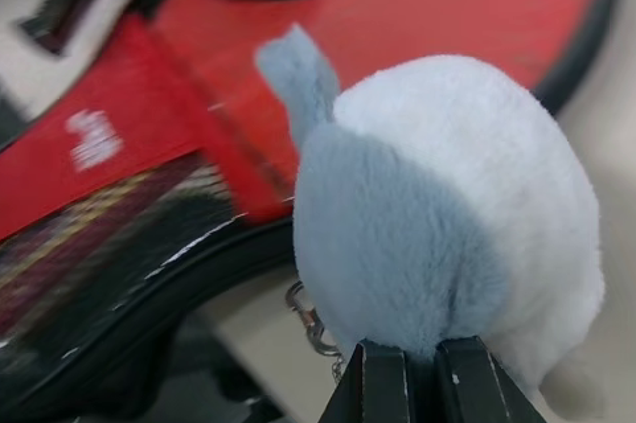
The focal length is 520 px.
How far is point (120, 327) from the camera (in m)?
0.194
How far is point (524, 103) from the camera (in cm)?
9.5
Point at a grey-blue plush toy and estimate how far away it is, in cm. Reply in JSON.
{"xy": [448, 216], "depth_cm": 8.2}
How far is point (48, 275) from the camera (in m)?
0.203
